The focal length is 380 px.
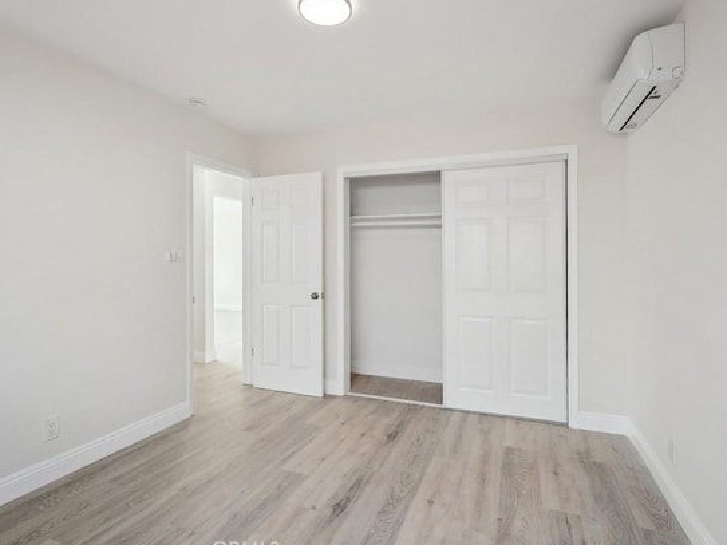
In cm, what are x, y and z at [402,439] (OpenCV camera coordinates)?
(28, 121, 274)

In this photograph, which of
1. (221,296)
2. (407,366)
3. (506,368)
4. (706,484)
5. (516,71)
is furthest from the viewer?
(221,296)

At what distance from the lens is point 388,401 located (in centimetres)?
352

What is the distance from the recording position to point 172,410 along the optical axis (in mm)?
3047

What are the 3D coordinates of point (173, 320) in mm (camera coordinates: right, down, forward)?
(-1527, 389, 3092)

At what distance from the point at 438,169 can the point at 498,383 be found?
1.90 metres

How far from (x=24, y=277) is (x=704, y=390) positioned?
3.46m

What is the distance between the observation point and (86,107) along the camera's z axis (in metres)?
2.46

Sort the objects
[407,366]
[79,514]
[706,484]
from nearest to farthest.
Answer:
[706,484] → [79,514] → [407,366]

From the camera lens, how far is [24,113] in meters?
2.16

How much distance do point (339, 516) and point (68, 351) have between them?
1.90 metres

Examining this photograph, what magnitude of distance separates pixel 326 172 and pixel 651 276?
9.03 feet

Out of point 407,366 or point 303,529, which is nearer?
point 303,529

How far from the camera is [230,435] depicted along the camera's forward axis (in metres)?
2.83

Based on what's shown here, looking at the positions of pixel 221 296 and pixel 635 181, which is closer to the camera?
pixel 635 181

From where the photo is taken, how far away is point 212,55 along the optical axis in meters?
2.39

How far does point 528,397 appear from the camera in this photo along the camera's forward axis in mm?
3088

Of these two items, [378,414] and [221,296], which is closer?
[378,414]

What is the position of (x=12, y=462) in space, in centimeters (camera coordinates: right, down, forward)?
(-191, 104, 210)

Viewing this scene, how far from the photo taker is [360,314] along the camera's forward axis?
4.41 metres

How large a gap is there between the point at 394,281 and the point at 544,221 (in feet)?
5.65

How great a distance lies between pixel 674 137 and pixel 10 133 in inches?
139

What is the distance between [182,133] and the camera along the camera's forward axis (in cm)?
315
